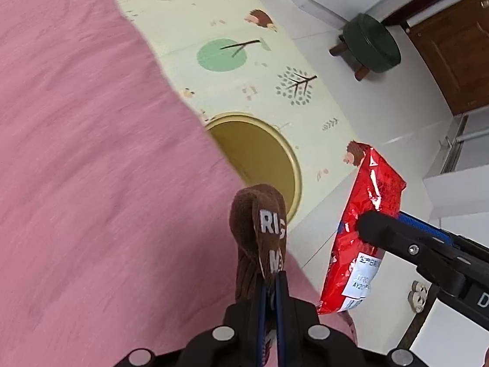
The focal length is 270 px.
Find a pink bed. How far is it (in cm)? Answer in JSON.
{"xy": [51, 185], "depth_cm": 18.7}
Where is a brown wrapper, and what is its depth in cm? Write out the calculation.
Location: (258, 229)
Endpoints: (236, 243), (286, 239)
Span in the image = √((286 − 236)² + (243 − 239)²) = 50 px
True span ≈ 2.3 cm
Depth = focal length × true span / span in the image = 270 × 2.3 / 50 = 12.4 cm
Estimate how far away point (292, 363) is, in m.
0.07
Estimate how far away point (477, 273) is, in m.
0.08
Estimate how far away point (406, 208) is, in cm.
131.7
